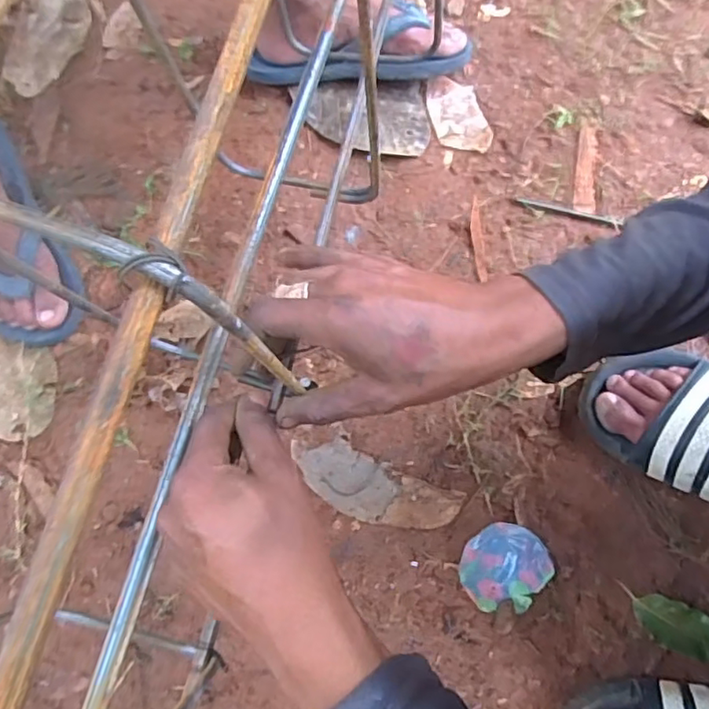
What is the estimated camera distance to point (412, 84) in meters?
0.651

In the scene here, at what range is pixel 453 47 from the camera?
24.65 inches

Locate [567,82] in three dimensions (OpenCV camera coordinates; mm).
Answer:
(240, -306, 671)

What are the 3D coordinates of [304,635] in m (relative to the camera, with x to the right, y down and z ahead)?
(-0.021, 0.121, 0.257)

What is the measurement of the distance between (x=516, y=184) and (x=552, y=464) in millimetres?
295

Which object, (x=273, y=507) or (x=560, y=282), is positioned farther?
(x=560, y=282)

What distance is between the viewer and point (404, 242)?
0.612 metres

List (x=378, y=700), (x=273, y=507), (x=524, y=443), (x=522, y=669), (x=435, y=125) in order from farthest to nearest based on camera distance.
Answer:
1. (x=435, y=125)
2. (x=524, y=443)
3. (x=522, y=669)
4. (x=273, y=507)
5. (x=378, y=700)

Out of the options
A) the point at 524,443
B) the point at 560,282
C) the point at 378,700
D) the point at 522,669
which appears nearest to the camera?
the point at 378,700

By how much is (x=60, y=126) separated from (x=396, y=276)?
52.1 centimetres

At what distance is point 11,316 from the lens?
57.8 cm

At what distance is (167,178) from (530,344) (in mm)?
491

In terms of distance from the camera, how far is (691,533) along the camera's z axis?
0.518 meters

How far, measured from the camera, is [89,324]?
0.592 meters

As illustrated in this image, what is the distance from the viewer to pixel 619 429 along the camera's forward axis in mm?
540

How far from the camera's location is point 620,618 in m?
0.508

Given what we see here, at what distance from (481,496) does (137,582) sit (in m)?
0.316

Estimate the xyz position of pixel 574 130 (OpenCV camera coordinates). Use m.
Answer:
(0.241, -0.246, 0.652)

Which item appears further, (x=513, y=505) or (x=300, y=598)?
(x=513, y=505)

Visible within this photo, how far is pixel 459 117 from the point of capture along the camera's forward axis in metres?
0.656

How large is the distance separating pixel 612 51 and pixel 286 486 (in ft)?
2.137

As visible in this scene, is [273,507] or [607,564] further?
[607,564]

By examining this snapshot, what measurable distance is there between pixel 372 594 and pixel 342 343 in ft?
0.995
